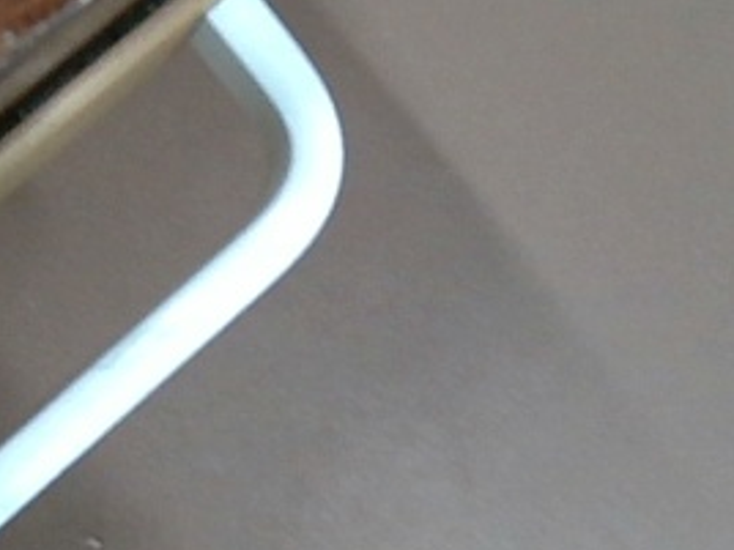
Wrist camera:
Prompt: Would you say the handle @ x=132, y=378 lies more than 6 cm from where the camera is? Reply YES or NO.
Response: YES

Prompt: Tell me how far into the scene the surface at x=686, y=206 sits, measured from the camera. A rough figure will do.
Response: ~31 cm

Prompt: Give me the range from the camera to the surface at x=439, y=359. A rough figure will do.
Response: ~29 cm

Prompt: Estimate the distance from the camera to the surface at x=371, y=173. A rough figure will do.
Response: ~29 cm

